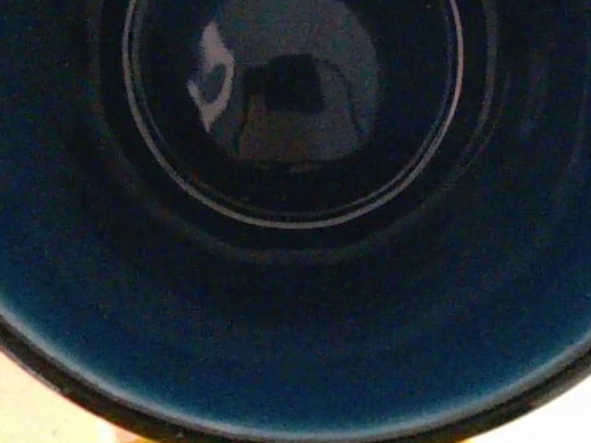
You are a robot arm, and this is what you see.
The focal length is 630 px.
What depth does the camera see the blue mug at (293, 112) at in cm? Number only. 12.8
From this vantage point, how far off is the spot at pixel (534, 435) in cm? Number only. 19.8
Distance from the spot at pixel (61, 423) to the blue mug at (293, 112) in cm? Number only. 12.1
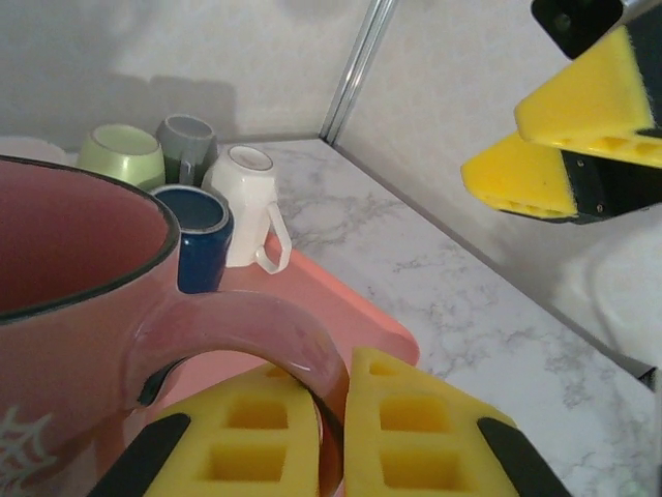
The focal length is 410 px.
What depth does the camera see the green mug at (121, 155) at in cm? Number only. 33.8
From this vantage point, how far off is the grey mug at (186, 145) in cm? Number only. 40.6
Distance from the white mug at (243, 205) to the grey mug at (186, 145) in cm? Number only. 8.8
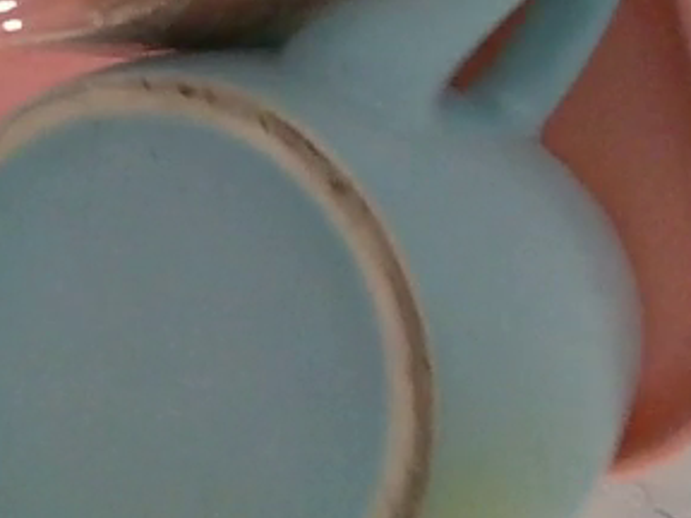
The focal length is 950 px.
What depth does the camera see the spot at pixel (147, 243) at in cm? Number only. 8.0
From this vantage point, how far off is the spot at pixel (332, 70) in cm? Number only. 8.7
Distance from the spot at pixel (147, 243) to the spot at pixel (649, 495) in cm? Number only. 13.5
